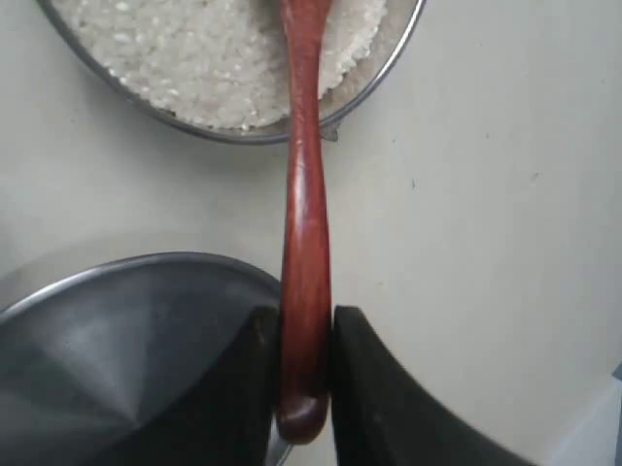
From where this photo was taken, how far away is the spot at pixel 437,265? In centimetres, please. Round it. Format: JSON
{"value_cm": 35}
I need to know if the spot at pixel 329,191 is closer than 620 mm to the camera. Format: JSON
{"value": true}
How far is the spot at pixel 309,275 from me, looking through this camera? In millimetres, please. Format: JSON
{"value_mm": 107}
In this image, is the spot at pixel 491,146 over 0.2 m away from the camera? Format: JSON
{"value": true}
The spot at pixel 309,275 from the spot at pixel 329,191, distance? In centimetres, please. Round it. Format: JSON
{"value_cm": 16}
